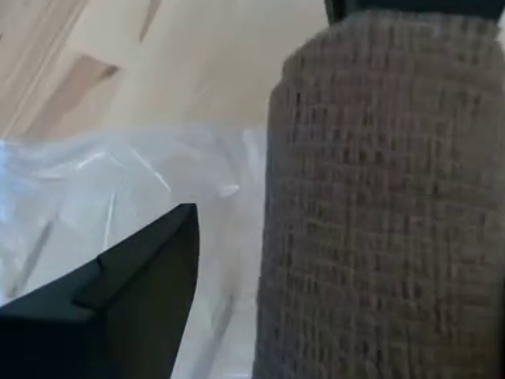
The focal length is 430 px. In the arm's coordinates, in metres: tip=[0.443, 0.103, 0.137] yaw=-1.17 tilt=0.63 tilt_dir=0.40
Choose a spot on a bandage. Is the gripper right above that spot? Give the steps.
Bandage: at (388, 209)
Spot straight below the gripper: (315, 225)
Error right in the image ≈ 0.004 m
Error up in the image ≈ -0.004 m
Image right, in the arm's axes = (cos(yaw), sin(yaw)) = (cos(-1.17), sin(-1.17)) = (0.390, -0.921)
Image up, in the arm's axes = (-sin(yaw), cos(yaw)) = (0.921, 0.390)
Move = error right × image right + error up × image up = 0.004 × (0.390, -0.921) + (-0.004) × (0.921, 0.390) = (-0.002, -0.005) m
New position = tip + move = (0.443, 0.103) + (-0.002, -0.005) = (0.441, 0.098) m
Distance to move = √((-0.002)² + (-0.005)²) = 0.005 m
Lined up (within 0.02 m)? 0.005 < 0.02, so yes
